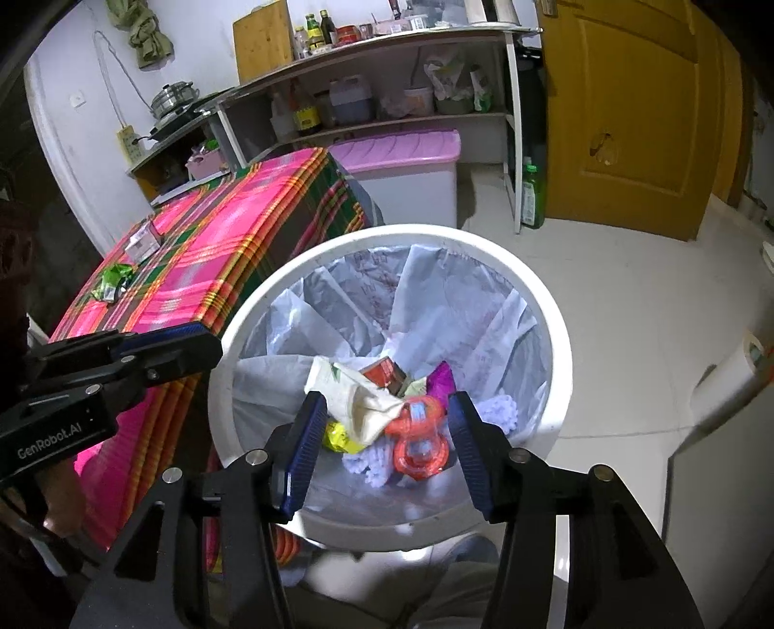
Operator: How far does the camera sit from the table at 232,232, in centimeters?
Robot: 27.8 centimeters
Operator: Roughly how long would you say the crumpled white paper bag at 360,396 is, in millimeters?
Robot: 71 millimeters
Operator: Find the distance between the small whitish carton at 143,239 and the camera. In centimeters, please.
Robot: 31.3 centimeters
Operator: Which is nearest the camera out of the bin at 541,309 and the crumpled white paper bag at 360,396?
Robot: The bin
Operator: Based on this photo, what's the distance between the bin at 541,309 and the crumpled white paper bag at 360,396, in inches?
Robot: 5.6 inches
